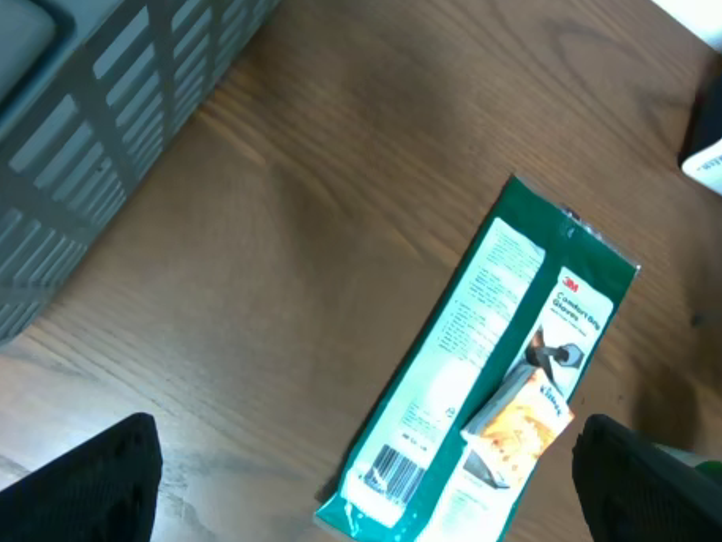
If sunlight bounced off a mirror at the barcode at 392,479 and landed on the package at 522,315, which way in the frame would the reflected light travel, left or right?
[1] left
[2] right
[2]
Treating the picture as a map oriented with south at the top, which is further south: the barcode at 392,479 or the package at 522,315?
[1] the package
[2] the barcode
[1]
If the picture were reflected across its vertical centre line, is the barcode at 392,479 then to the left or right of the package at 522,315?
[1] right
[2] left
[1]
